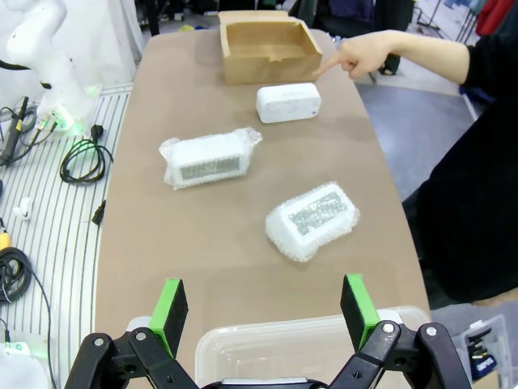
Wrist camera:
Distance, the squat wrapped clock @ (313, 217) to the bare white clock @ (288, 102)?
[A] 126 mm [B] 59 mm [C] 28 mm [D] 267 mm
[D] 267 mm
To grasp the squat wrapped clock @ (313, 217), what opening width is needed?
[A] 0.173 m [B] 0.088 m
[B] 0.088 m
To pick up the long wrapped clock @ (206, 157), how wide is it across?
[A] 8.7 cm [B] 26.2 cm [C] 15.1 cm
[A] 8.7 cm
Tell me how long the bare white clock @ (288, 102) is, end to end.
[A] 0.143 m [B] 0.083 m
[A] 0.143 m
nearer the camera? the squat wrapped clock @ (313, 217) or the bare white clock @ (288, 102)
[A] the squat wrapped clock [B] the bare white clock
[A] the squat wrapped clock
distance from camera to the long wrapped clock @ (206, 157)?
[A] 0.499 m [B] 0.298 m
[A] 0.499 m
